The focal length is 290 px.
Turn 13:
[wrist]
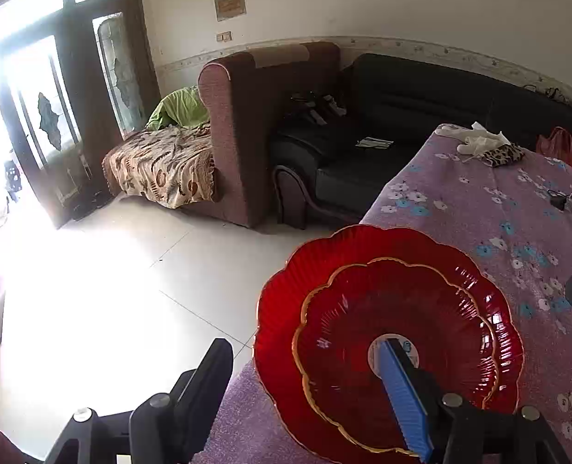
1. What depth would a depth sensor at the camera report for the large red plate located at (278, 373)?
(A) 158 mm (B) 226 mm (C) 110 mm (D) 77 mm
(A) 158 mm
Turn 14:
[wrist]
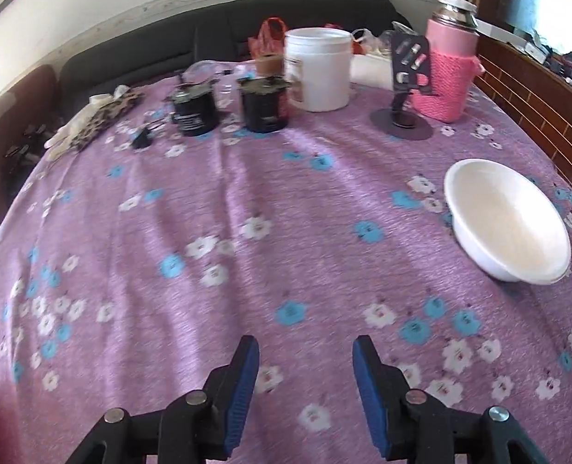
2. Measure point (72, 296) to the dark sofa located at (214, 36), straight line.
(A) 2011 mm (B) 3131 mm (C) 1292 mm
(C) 1292 mm
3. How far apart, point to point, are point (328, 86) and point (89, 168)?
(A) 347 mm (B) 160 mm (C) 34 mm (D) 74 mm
(A) 347 mm
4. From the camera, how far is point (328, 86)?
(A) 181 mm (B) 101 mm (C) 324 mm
(C) 324 mm
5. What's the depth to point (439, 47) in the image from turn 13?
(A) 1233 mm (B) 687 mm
(A) 1233 mm
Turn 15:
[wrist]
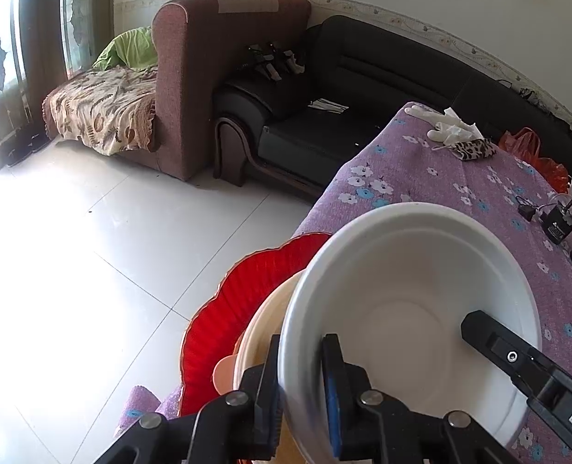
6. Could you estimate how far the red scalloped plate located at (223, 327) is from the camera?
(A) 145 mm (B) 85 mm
(A) 145 mm
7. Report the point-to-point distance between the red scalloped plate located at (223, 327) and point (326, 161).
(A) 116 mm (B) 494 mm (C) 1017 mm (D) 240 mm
(C) 1017 mm
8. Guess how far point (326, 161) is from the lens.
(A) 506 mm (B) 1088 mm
(B) 1088 mm
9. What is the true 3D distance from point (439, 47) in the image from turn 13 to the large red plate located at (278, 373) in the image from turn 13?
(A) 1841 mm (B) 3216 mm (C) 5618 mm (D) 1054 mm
(A) 1841 mm
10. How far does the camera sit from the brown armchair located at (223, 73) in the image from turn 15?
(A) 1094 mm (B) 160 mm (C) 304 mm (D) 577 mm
(A) 1094 mm
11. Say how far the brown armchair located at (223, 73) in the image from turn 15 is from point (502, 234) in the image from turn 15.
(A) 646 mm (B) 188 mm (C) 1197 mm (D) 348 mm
(C) 1197 mm
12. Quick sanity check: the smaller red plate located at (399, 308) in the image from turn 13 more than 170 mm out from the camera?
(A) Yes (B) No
(A) Yes
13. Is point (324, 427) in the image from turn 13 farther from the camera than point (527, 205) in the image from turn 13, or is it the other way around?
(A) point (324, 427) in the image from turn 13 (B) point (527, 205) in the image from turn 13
(B) point (527, 205) in the image from turn 13
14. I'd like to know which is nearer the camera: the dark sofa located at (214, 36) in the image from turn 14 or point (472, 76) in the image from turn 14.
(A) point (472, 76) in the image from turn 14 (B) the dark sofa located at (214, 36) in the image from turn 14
(A) point (472, 76) in the image from turn 14
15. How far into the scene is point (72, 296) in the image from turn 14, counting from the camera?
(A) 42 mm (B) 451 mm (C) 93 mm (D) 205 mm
(D) 205 mm
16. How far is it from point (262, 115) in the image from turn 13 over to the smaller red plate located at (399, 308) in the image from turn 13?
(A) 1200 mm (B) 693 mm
(A) 1200 mm
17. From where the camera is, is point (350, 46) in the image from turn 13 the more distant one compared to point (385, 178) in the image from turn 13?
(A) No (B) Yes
(B) Yes
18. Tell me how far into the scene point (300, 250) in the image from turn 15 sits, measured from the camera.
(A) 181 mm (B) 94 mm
(A) 181 mm
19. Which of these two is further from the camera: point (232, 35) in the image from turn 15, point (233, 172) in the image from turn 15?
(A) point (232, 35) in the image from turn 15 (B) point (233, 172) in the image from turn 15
(B) point (233, 172) in the image from turn 15
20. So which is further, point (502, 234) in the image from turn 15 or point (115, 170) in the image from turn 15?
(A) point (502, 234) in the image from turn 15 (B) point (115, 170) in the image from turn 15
(B) point (115, 170) in the image from turn 15
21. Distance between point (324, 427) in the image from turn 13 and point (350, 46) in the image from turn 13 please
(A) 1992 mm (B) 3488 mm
(A) 1992 mm
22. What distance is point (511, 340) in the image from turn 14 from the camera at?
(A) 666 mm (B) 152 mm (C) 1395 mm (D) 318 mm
(B) 152 mm
